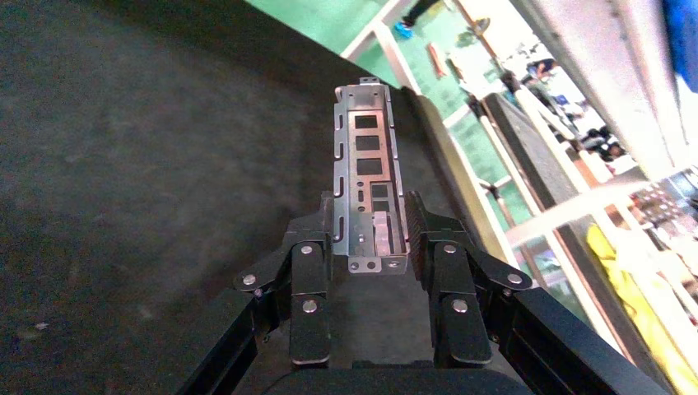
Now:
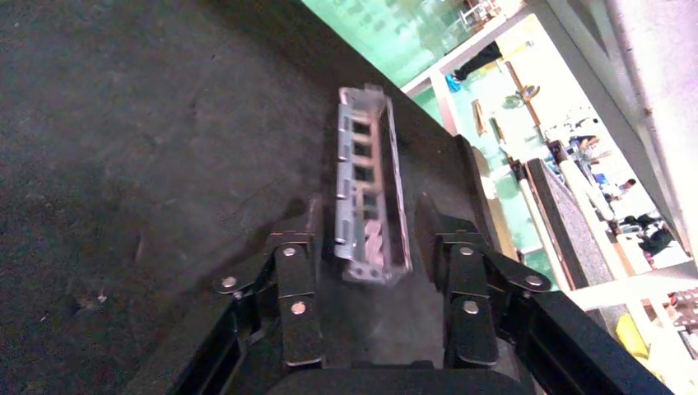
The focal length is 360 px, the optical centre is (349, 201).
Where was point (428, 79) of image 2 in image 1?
[372, 33]
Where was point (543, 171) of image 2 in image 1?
[500, 105]
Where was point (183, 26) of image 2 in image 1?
[72, 32]
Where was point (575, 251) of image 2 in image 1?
[541, 175]
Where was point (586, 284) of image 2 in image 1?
[554, 203]
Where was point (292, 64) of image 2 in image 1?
[208, 49]
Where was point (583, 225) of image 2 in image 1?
[546, 149]
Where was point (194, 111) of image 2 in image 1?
[105, 121]
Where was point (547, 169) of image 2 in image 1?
[504, 101]
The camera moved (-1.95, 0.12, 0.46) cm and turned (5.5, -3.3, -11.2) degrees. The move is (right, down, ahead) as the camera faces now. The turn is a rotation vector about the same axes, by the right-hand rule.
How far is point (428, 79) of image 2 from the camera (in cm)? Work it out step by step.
In image 1: (372, 33)
Lens distortion: small
Without the rotation = (372, 33) rotated by (-5.5, 3.3, 11.2) degrees = (420, 81)
Parallax in x = 420 - 428 = -8 px, too small to triangulate
Depth ≈ 102.4 cm
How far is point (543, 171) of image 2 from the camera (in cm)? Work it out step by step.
In image 1: (500, 105)
Lens distortion: small
Without the rotation = (500, 105) rotated by (-5.5, 3.3, 11.2) degrees = (535, 172)
Parallax in x = 535 - 543 = -8 px, too small to triangulate
Depth ≈ 102.7 cm
